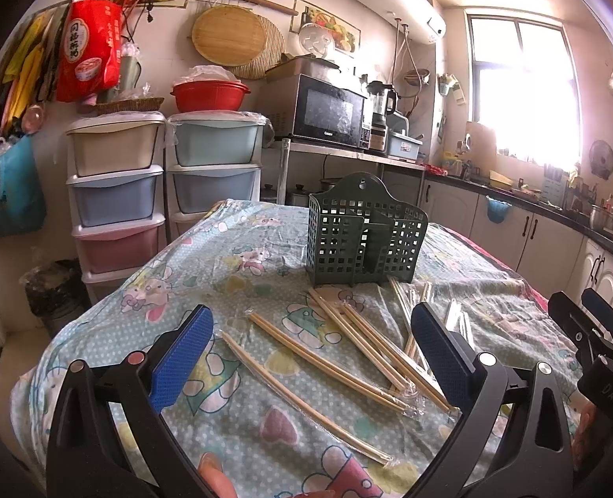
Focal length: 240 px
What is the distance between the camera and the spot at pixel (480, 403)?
4.5 cm

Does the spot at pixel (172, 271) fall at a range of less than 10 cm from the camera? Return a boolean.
False

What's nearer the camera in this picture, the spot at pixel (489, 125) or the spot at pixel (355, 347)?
The spot at pixel (355, 347)

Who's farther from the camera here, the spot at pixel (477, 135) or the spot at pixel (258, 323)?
The spot at pixel (477, 135)

